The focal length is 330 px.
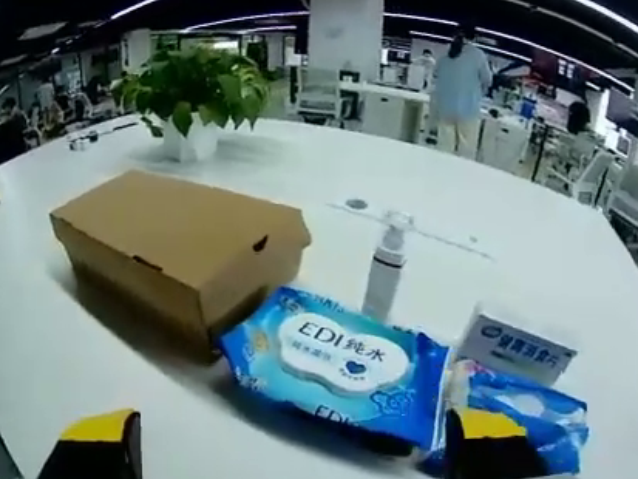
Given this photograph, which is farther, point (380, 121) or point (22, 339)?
point (380, 121)

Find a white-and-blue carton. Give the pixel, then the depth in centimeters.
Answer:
(513, 348), 25.1 centimeters

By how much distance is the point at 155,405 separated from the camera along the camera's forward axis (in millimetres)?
222

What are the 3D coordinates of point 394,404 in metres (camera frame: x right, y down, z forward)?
(0.056, 0.114, 0.204)

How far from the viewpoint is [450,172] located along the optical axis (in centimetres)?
80.4

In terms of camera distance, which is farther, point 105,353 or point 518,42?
point 518,42

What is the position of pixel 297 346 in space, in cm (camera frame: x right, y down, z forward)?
(-1.6, 8.3, 24.4)

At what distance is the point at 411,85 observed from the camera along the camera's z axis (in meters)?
4.823

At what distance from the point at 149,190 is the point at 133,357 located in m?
0.209

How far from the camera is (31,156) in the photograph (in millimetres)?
1001

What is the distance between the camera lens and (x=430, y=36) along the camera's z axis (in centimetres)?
531.0

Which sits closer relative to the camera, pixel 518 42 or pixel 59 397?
pixel 59 397

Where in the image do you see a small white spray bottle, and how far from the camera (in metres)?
(383, 266), 0.283 metres

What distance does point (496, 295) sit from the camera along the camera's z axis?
38.2cm

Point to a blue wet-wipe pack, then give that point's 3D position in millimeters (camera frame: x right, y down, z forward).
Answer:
(334, 360), at (13, 91, 233)

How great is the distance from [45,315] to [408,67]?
5.776 metres

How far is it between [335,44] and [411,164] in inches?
211.07

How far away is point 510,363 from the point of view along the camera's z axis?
0.257m

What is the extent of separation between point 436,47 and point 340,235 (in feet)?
21.713

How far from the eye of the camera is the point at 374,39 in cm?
494.0
